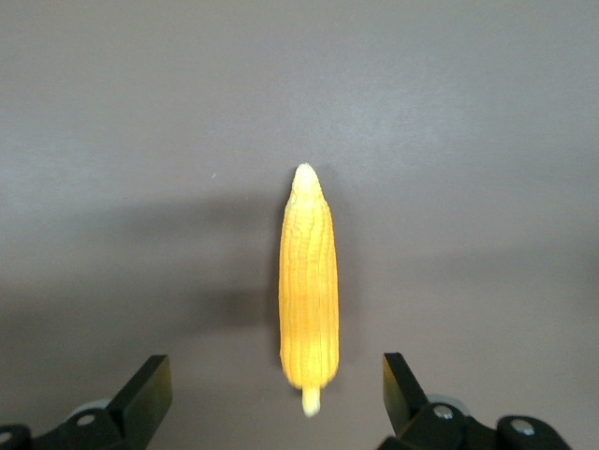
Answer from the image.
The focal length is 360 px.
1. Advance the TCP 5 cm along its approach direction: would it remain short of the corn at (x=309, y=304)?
yes
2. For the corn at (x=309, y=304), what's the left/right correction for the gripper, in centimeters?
right by 1.7
